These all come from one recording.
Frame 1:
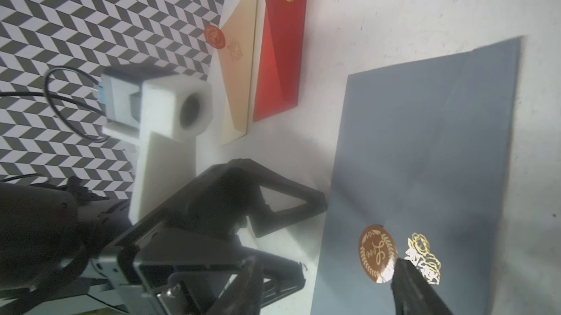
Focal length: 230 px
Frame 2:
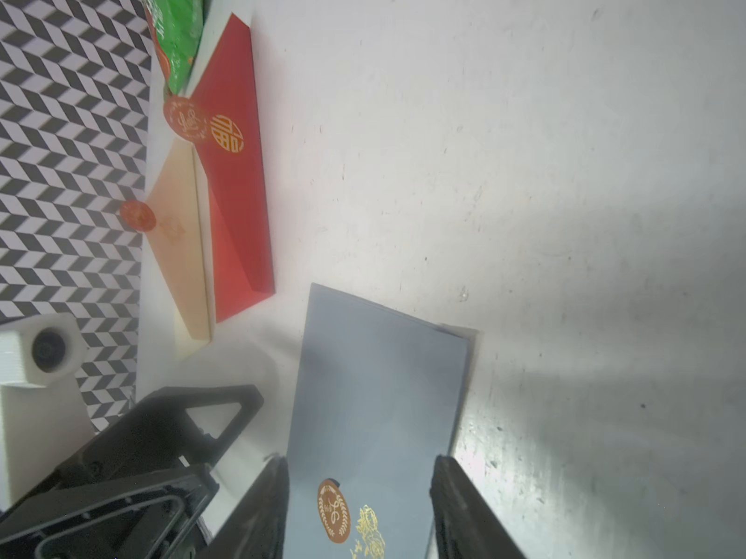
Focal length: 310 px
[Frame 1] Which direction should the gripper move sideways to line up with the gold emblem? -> right
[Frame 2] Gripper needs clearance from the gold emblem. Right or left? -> right
